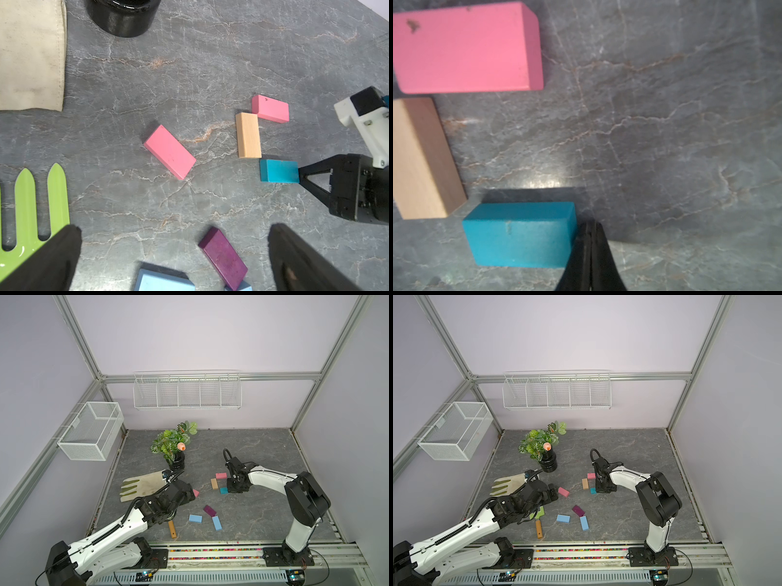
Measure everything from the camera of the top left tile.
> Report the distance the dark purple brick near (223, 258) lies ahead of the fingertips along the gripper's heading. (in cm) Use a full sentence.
Along the gripper's pointing direction, the dark purple brick near (223, 258) lies ahead of the fingertips by 8.1 cm.
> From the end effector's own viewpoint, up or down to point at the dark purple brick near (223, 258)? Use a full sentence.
In the wrist camera image, pointing straight at the dark purple brick near (223, 258) requires the gripper to move down.
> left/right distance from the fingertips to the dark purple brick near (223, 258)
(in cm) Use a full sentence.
Relative to the jaws, the side-to-side position of the dark purple brick near (223, 258) is 6.2 cm to the right.
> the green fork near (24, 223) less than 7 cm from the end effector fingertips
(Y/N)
N
